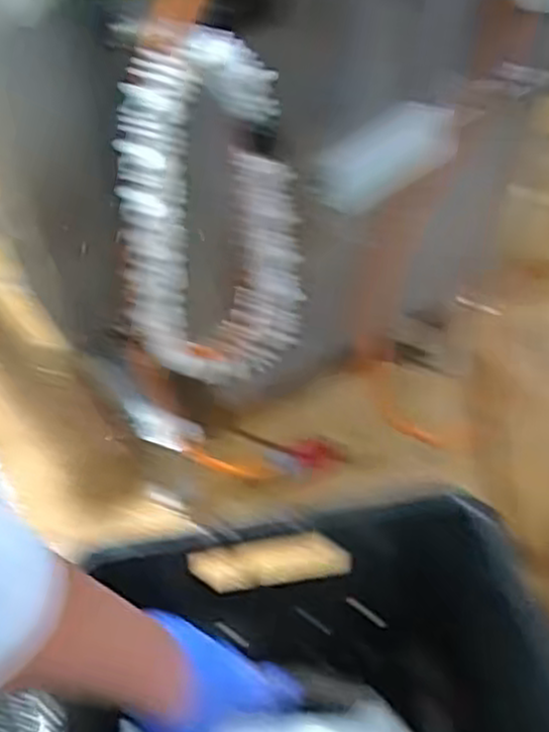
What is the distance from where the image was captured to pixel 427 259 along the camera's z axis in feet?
4.897

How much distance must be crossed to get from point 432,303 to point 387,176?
0.372m

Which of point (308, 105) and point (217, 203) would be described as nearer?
point (217, 203)

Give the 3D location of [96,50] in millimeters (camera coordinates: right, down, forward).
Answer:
(-282, -501, 1207)

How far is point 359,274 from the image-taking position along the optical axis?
5.040ft

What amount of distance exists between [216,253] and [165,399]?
744 mm

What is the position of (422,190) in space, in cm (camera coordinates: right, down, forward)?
(23.9, -28.6, 129.4)

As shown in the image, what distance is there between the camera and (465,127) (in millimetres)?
1186

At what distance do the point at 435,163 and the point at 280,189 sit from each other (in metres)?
0.448

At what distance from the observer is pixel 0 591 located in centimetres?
40.8

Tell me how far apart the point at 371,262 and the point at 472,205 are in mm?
231

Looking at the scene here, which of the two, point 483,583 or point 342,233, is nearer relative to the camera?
point 483,583

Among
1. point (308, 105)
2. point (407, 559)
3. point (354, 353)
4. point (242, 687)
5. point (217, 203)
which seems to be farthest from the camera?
point (354, 353)

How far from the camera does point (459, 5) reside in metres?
1.098

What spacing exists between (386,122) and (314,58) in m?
0.161

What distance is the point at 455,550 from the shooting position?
2.261ft

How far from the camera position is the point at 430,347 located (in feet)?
5.831

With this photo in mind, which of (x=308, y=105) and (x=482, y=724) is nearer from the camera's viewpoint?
(x=482, y=724)

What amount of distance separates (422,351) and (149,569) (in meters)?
1.133

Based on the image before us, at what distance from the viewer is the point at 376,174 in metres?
1.320

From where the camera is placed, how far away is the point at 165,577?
78.4cm

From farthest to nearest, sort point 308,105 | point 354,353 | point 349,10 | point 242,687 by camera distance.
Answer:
point 354,353 → point 308,105 → point 349,10 → point 242,687

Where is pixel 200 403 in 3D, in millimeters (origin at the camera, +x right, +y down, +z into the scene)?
(-162, 79, 1730)
